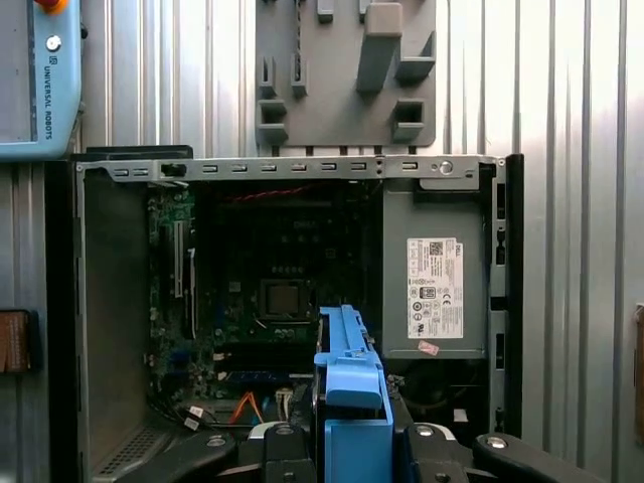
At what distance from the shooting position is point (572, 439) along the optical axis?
45.5 cm

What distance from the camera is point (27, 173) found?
1.564ft

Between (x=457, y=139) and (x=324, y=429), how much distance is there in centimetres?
41.0

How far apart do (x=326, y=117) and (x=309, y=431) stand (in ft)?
1.292

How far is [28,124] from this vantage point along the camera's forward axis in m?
0.439

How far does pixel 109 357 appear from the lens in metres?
0.360

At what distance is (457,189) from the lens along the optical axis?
0.959ft

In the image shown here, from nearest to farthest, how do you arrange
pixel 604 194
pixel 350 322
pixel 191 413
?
1. pixel 350 322
2. pixel 191 413
3. pixel 604 194

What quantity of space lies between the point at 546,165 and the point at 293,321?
1.114ft

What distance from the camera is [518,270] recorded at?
29.1cm

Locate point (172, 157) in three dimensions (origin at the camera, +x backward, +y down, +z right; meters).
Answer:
(-0.312, -0.070, -0.117)

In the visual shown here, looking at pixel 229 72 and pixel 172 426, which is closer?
pixel 172 426

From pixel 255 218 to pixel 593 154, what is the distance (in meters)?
0.392

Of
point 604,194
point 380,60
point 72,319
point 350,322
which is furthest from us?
point 604,194

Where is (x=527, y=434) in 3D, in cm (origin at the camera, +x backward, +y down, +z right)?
(-45.8, 21.9, 23.9)

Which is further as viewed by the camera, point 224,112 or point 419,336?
point 224,112

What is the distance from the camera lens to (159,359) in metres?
0.457

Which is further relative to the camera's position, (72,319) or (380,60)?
(380,60)

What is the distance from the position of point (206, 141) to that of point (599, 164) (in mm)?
452

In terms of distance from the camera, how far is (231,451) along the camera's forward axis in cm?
10.0

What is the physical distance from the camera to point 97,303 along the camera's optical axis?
13.05 inches

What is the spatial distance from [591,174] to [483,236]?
24.7cm

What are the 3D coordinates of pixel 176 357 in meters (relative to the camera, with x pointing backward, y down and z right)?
(-0.455, 0.128, -0.167)
